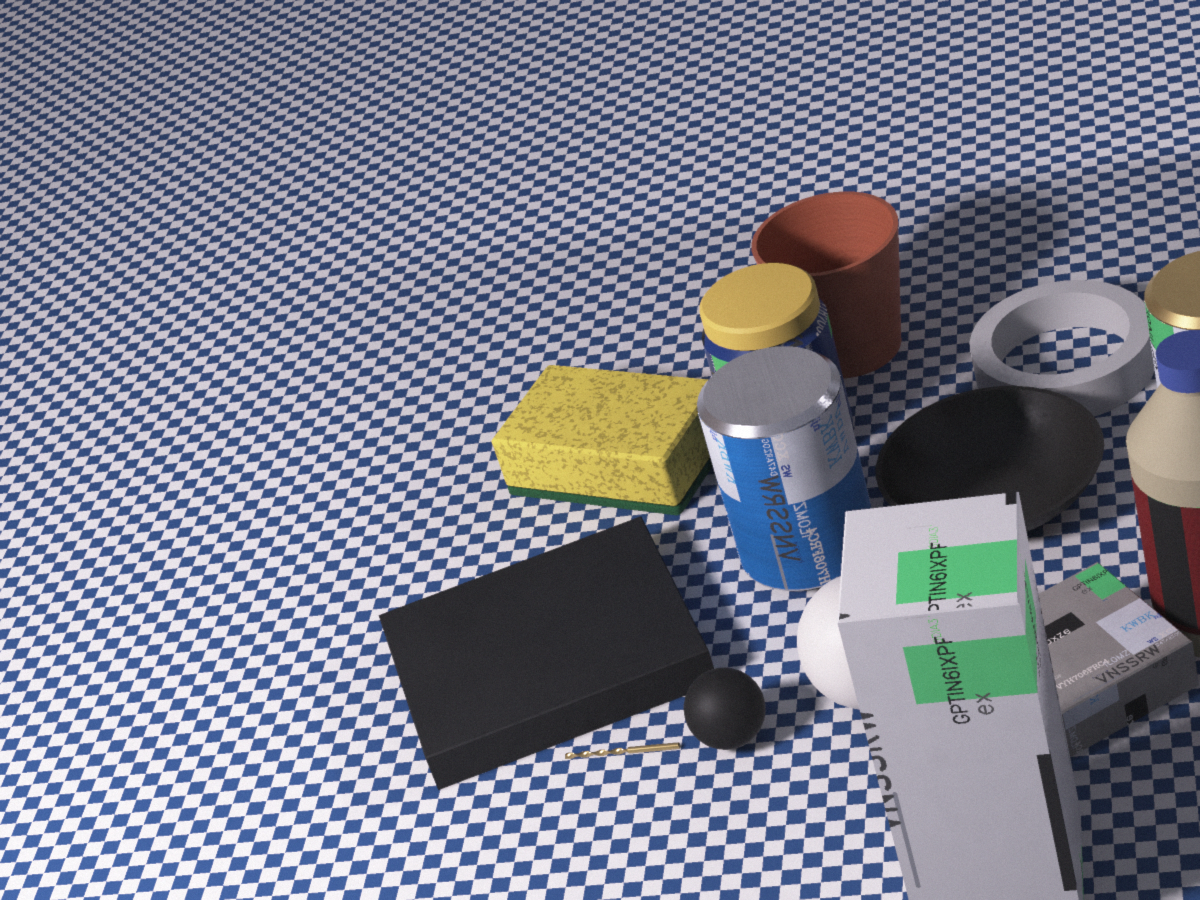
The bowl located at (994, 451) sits 1.35 m from the camera.
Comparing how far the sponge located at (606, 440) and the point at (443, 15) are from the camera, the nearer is the sponge located at (606, 440).
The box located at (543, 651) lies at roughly 1.29 m from the camera.
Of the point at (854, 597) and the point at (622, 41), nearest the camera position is the point at (854, 597).
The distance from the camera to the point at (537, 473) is 1.41 m.
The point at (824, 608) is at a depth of 1.20 m.
